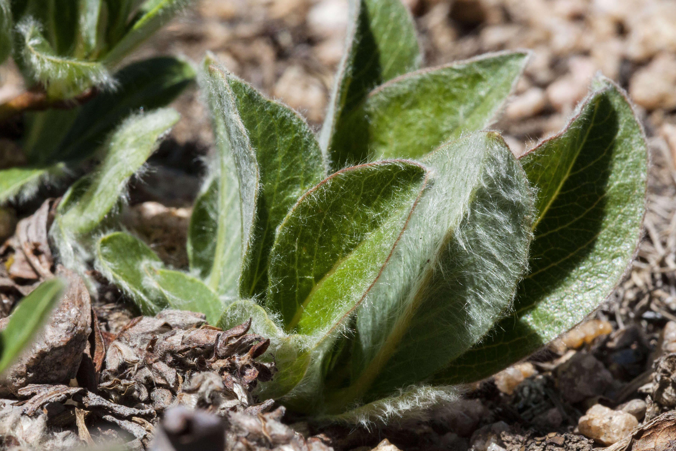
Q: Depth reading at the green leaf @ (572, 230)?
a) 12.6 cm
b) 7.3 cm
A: a) 12.6 cm
